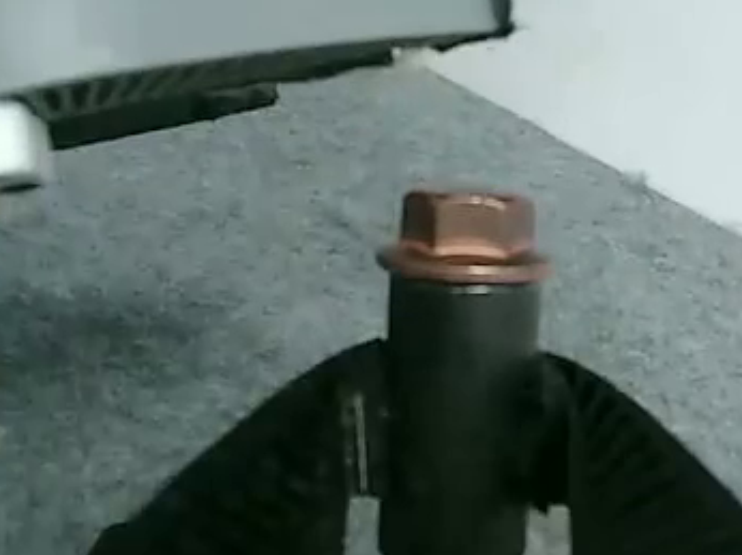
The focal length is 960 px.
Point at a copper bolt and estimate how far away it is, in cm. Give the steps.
Position in the image: (459, 236)
Edges: (462, 282), (465, 194)
Size in the image = √((465 - 462)² + (282 - 194)²) = 88 px
True size ≈ 1.0 cm
Distance from the camera = focal length × true size / size in the image = 960 × 1.0 / 88 = 10.9 cm
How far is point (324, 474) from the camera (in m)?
0.10
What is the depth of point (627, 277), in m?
0.44
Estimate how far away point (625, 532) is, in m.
0.09
